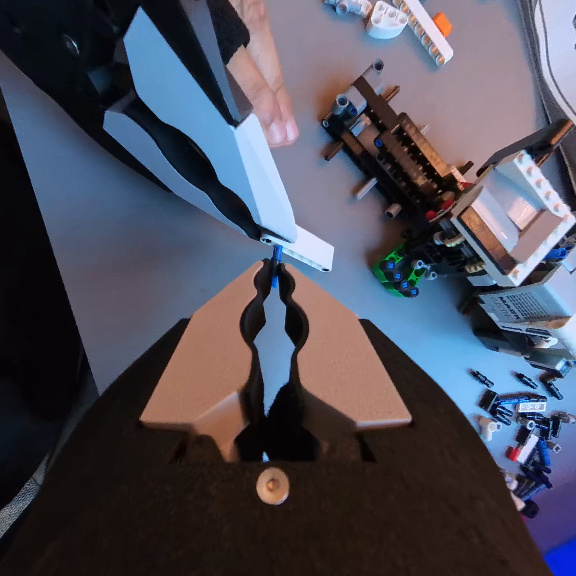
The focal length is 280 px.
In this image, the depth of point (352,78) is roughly 19.0 centimetres.
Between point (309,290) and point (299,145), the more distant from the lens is point (299,145).
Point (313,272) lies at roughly 19.0 centimetres from the camera.
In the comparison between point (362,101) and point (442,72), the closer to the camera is point (362,101).
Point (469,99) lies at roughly 20.6 centimetres from the camera.
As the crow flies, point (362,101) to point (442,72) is 8.3 centimetres.
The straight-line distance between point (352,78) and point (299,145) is 5.8 centimetres.
